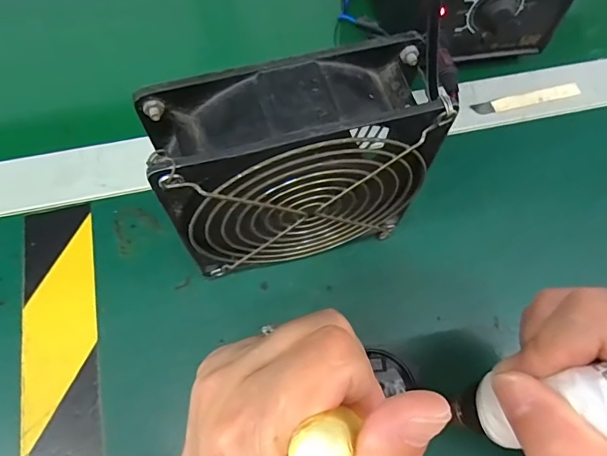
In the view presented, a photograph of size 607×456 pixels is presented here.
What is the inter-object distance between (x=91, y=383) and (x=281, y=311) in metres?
0.108

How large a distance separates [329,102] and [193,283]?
0.144m

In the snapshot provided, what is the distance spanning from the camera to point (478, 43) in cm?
32.2

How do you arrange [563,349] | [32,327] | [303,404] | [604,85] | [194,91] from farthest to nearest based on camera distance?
[604,85]
[32,327]
[194,91]
[563,349]
[303,404]

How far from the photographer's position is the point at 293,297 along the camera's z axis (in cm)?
25.6

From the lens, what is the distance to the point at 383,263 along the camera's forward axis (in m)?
0.276

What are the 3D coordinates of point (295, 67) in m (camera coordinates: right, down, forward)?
(-0.003, -0.063, 0.172)

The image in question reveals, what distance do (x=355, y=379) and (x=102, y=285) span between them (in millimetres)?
183

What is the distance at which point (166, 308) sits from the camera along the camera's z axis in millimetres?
252

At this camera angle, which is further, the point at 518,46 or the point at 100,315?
the point at 518,46

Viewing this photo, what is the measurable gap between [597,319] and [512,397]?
3.6 cm

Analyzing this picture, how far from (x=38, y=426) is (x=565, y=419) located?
9.35 inches

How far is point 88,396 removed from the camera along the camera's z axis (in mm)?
232

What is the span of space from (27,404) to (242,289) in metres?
0.125

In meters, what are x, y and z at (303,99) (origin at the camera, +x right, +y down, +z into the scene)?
(0.000, -0.048, 0.165)

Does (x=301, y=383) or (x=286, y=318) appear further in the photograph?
(x=286, y=318)

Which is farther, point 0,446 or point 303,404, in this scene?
point 0,446

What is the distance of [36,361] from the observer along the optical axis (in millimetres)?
239

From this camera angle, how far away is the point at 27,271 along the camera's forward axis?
0.258m

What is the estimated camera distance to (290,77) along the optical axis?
17.0 cm

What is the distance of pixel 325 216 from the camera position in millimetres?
218

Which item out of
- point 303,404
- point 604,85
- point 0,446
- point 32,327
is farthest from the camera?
point 604,85

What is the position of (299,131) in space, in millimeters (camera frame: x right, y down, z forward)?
(-2, -35, 158)
